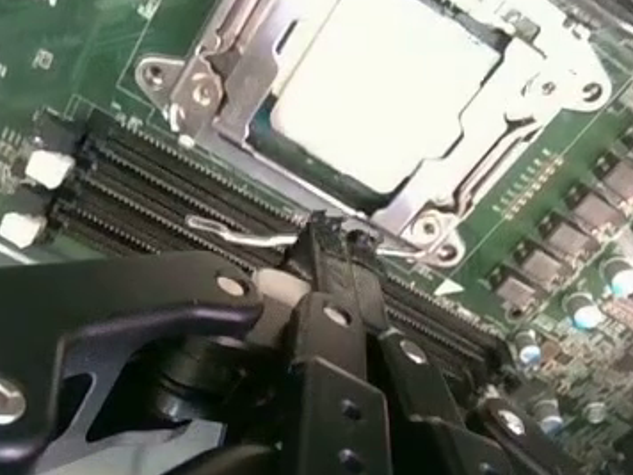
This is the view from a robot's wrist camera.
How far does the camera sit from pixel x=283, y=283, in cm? 13 cm
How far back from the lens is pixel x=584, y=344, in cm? 22 cm
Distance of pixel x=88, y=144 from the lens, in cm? 17 cm
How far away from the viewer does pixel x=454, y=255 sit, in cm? 21 cm
